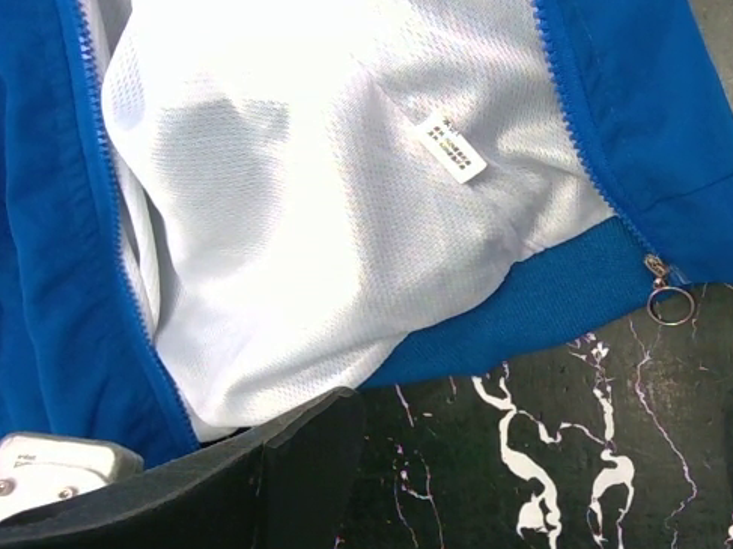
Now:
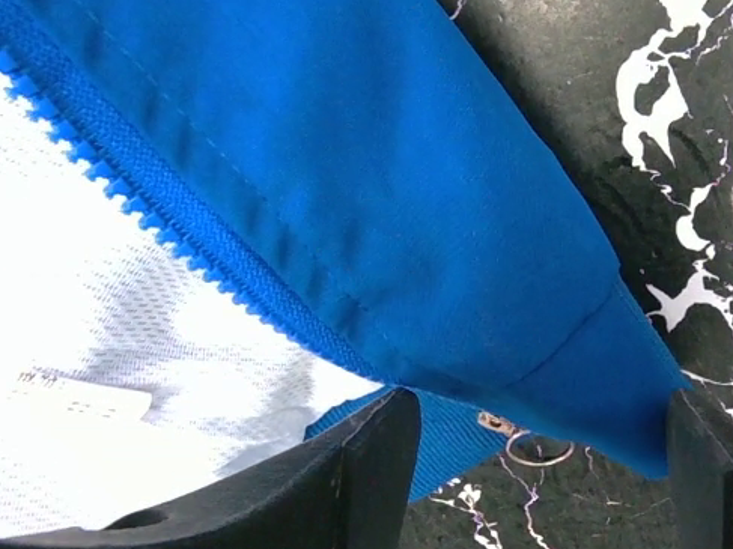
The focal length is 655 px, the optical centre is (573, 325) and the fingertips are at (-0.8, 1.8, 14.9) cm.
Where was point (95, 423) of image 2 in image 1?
[453, 170]
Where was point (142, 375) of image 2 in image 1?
[488, 145]
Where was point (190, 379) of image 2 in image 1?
[502, 165]
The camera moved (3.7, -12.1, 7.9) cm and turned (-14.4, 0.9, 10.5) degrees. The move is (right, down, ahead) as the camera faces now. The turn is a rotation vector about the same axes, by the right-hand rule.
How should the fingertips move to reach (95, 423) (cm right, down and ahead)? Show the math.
Match in image 1: (453, 170)
Lens distortion: small
Without the rotation = (453, 170) rotated by (14.4, -0.9, -10.5) degrees = (386, 10)
Shift in y = 10 - 423 = -413 px
Pixels from centre = 10 - 325 = -315 px
Depth = (focal length · move down - pixels from centre · move ahead) / shift = (655 · (-12.1) - (-315) · 7.9) / (-413) = (-7925.5 - (-2488.5)) / (-413) = -5437 / (-413) = 13.2 cm
Right of the camera ≈ -9.8 cm
Down from the camera ≈ 2.0 cm
Offset = (right, down, depth) - fingertips = (-9.8, 2.0, 13.2) - (-0.8, 1.8, 14.9) = (-9.0, 0.2, -1.7) cm
Between the fingers? no
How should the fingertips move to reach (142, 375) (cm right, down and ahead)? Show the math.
Match in image 1: (488, 145)
Lens distortion: small
Without the rotation = (488, 145) rotated by (14.4, -0.9, -10.5) degrees = (417, -27)
Shift in y = -27 - 375 = -402 px
Pixels from centre = -27 - 325 = -352 px
Depth = (focal length · move down - pixels from centre · move ahead) / shift = (655 · (-12.1) - (-352) · 7.9) / (-402) = (-7925.5 - (-2780.8)) / (-402) = -5144.7 / (-402) = 12.8 cm
Right of the camera = (x - centre x) · depth / focal length = (142 - 573) · 12.8 / 655 = -8.4 cm
Down from the camera = (y - centre y) · depth / focal length = (375 - 325) · 12.8 / 655 = 1.0 cm
Offset = (right, down, depth) - fingertips = (-8.4, 1.0, 12.8) - (-0.8, 1.8, 14.9) = (-7.6, -0.8, -2.1) cm
Between the fingers? no
